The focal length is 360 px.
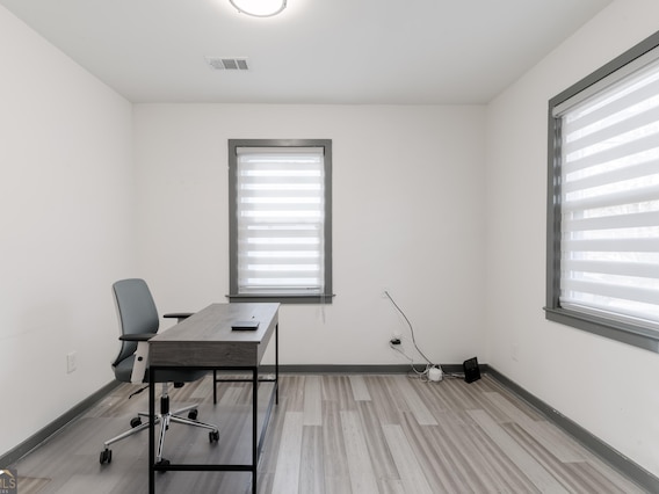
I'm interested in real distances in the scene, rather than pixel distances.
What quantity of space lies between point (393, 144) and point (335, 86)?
0.86 m

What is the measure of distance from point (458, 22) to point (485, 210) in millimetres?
1954

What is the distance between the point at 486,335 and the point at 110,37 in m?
4.16

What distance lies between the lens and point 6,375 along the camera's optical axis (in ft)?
6.77

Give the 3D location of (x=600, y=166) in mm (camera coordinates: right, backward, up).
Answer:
(1741, -2394, 520)

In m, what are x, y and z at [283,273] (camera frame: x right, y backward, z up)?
(-0.48, -3.70, -0.27)

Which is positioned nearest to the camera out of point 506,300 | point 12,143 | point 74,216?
point 12,143

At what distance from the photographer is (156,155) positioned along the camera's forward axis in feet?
11.8

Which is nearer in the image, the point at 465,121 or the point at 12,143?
the point at 12,143

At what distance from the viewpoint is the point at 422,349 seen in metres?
3.74

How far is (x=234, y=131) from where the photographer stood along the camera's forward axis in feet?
11.9

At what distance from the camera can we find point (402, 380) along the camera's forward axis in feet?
11.7

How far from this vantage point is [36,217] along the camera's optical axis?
7.60 ft

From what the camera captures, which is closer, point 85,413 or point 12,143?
point 12,143

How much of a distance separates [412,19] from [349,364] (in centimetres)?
302

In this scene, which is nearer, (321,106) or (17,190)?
(17,190)

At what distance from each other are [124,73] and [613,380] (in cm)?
419

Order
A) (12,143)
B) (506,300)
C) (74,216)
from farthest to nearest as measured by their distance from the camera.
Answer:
1. (506,300)
2. (74,216)
3. (12,143)

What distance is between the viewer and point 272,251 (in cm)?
369

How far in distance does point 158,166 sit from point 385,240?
245 centimetres

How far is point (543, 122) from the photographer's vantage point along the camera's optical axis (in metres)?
2.90

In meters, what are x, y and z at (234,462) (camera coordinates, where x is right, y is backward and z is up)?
(-0.57, -2.14, -1.29)

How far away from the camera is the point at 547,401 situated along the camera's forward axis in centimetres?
282
